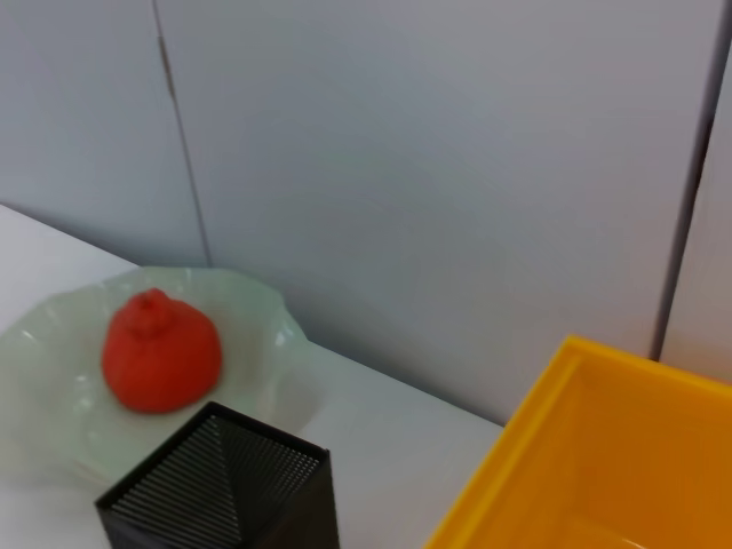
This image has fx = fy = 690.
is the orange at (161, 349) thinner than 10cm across yes
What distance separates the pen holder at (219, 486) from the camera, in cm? About 31.6cm from the camera.
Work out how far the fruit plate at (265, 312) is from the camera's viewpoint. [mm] That's 531mm.
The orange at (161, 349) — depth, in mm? 463mm from the camera.
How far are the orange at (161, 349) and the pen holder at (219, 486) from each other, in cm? Roughly 17.0cm in a straight line.
